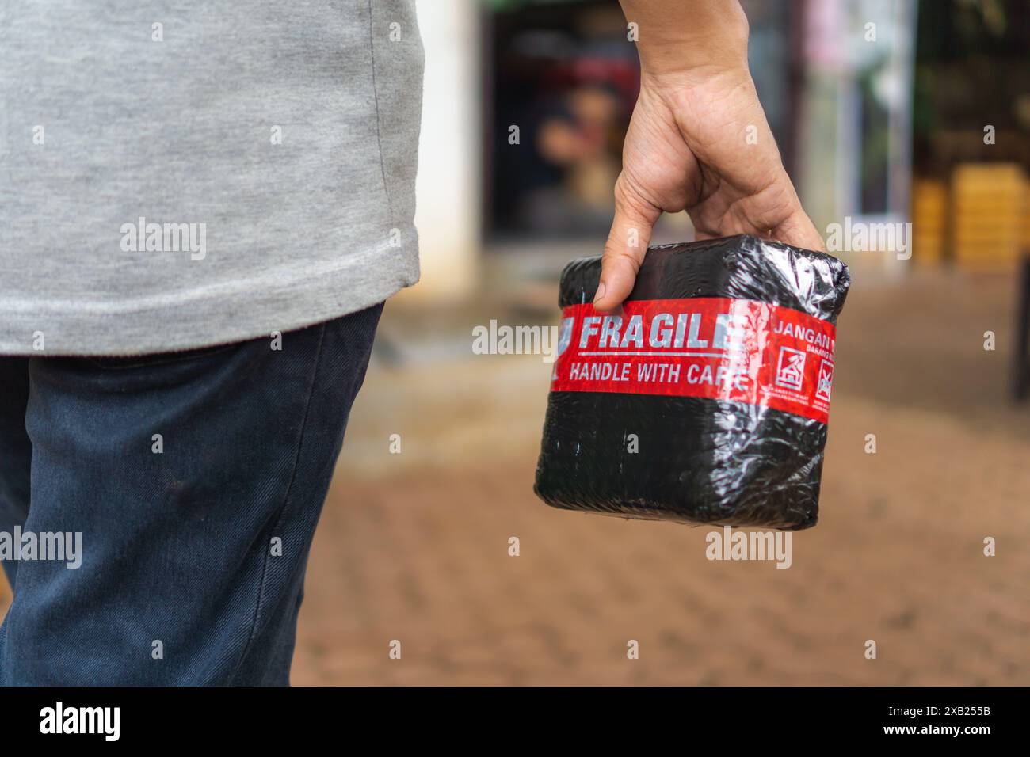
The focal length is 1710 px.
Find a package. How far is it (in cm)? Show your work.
Position in the image: (697, 386)
Opposite edges: (549, 504), (845, 266)
Size in the image = sqrt((845 - 549)**2 + (504 - 266)**2) = 380 px
Real size ~ 19.0 cm
Depth = focal length * real size / size in the image = 1710 * 19.0 / 380 = 85.5 cm
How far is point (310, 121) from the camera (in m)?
0.743
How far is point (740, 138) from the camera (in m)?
0.876
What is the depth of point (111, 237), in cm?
72.6
